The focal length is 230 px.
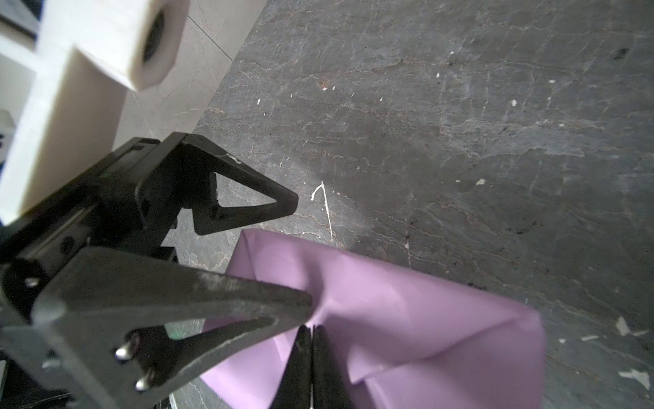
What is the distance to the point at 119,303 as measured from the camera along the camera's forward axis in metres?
0.06

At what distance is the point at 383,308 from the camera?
0.280ft

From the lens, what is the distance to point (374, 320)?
0.281 ft

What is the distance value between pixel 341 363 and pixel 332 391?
27mm

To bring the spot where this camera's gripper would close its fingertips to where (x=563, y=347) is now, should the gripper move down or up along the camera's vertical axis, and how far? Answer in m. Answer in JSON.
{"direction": "down", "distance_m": 0.035}

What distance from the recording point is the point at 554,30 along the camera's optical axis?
0.627ft

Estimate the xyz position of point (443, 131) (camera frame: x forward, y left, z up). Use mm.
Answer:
(217, -124, 65)

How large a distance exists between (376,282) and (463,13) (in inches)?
11.37

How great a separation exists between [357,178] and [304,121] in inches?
4.72

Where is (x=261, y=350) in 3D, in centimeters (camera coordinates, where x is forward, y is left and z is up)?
(10.8, 2.4, -6.4)

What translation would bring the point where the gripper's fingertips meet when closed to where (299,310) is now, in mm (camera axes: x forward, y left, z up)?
(-1, 5, 10)

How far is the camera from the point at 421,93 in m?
0.24

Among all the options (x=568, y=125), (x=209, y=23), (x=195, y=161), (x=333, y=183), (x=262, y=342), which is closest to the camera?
(x=262, y=342)

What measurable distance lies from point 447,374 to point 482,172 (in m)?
0.17

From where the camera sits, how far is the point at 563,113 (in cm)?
17.5

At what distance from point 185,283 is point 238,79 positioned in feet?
1.46

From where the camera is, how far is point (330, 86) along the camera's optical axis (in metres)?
0.31

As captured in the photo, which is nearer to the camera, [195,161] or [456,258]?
[195,161]

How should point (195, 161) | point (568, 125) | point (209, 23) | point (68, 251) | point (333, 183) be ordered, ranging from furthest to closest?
point (209, 23)
point (333, 183)
point (568, 125)
point (195, 161)
point (68, 251)

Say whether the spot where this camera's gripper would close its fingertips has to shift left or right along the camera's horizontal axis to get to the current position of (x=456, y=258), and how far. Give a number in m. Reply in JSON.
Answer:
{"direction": "right", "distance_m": 0.118}

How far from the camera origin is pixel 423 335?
0.08 meters

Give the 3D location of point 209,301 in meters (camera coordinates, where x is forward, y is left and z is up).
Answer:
(0.074, 0.034, -0.029)

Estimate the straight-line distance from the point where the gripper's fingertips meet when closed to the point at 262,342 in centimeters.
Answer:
2.9

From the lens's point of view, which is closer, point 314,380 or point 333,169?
point 314,380

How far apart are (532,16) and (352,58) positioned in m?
0.17

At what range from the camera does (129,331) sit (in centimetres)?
7.0

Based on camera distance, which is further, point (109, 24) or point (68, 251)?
point (68, 251)
